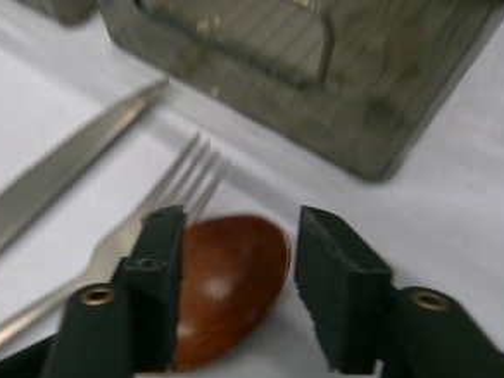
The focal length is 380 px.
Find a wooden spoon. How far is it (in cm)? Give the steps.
Pixel: (235, 245)
Endpoints: (229, 350), (239, 215)
Size in the image = √((239 − 229)² + (350 − 215)²) = 135 px
Real size ≈ 4.2 cm
Depth = focal length × real size ÷ size in the image = 380 × 4.2 ÷ 135 = 11.8 cm
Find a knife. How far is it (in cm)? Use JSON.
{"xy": [31, 194], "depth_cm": 15.1}
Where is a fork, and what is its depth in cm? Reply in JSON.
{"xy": [180, 189], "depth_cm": 14.9}
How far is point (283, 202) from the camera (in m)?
0.14
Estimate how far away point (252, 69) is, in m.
0.13
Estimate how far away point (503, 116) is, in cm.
14.8
